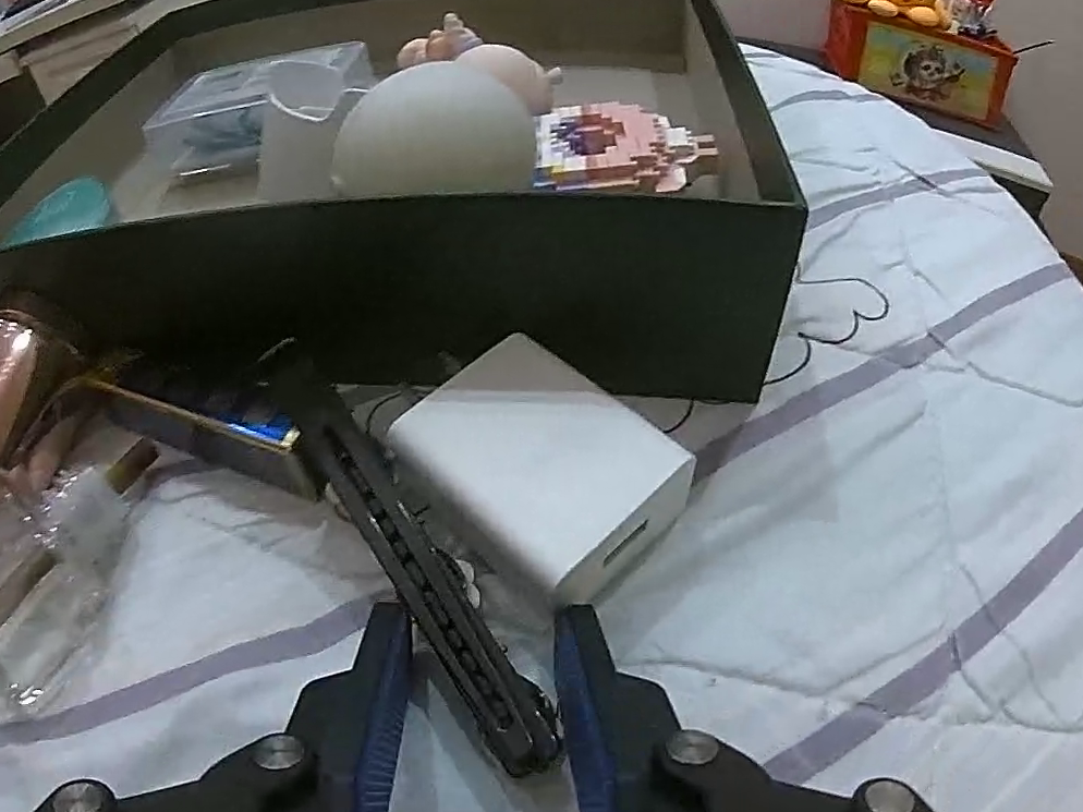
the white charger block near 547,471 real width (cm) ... 5.2
